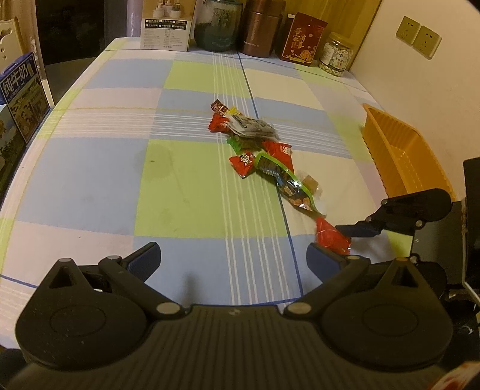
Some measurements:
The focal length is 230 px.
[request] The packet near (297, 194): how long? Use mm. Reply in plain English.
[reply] Tip to tip, the packet near (297, 194) measures about 102 mm.
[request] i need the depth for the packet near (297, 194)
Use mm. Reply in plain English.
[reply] The packet near (297, 194) sits 273 mm from the camera.
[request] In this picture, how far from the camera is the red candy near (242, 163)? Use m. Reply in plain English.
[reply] From the lens, the red candy near (242, 163) is about 0.300 m away.
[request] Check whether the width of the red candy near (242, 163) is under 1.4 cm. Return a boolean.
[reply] false
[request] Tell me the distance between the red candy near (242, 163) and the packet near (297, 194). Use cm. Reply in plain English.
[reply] The vector from the red candy near (242, 163) to the packet near (297, 194) has a length of 8.4 cm.
